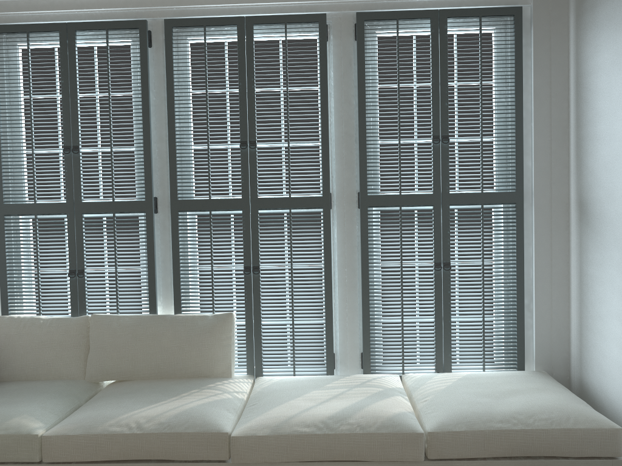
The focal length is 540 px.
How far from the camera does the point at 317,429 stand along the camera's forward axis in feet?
7.11

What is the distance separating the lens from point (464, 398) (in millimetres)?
2421

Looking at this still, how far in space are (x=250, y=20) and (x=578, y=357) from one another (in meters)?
2.45

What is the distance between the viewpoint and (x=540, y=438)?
2.14 meters

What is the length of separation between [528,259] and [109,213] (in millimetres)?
2279

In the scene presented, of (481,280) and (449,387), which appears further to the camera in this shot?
(481,280)

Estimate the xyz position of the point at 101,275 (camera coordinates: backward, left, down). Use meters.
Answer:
(-2.93, 1.14, 0.23)

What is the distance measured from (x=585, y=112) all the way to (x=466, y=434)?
65.0 inches

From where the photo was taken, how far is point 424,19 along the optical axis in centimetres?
282

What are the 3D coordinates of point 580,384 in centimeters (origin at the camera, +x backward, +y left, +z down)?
(-276, -138, 78)

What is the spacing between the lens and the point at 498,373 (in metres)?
2.75

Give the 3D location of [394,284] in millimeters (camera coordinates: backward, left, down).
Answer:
(-2886, -448, 278)

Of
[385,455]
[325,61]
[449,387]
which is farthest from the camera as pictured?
[325,61]

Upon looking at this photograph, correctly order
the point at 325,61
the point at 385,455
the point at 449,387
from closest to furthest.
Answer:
the point at 385,455
the point at 449,387
the point at 325,61

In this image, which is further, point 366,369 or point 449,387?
point 366,369

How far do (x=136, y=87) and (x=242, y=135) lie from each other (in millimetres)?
626

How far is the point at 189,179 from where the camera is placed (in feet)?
9.73

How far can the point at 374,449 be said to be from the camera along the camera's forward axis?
2.14m

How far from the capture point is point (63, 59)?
9.47ft

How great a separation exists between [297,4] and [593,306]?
214cm

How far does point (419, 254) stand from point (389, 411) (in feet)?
3.00

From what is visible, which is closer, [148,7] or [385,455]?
[385,455]

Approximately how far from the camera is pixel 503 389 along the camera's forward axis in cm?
251
